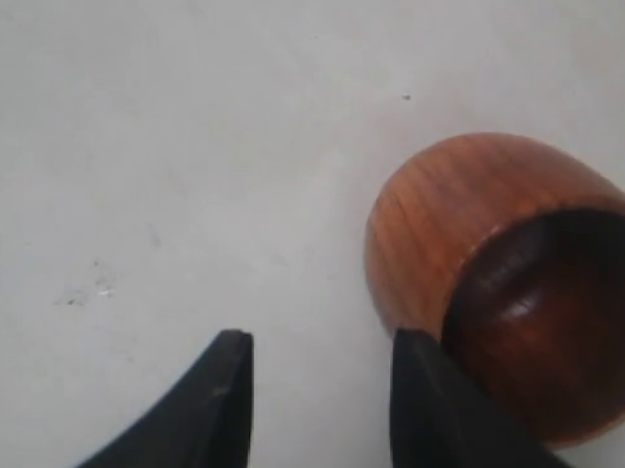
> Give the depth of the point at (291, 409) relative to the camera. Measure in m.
The camera is 0.236 metres from the point at (291, 409).
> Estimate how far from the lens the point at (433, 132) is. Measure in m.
0.209 metres, roughly.
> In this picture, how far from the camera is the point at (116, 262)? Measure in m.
0.209 metres or so.
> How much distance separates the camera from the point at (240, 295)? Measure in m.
0.219 metres.
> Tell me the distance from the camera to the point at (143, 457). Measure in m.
Somewhere near 0.076 metres.
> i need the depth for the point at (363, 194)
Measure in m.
The depth is 0.213 metres.
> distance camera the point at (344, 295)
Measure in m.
The point at (344, 295) sits about 0.224 metres away.
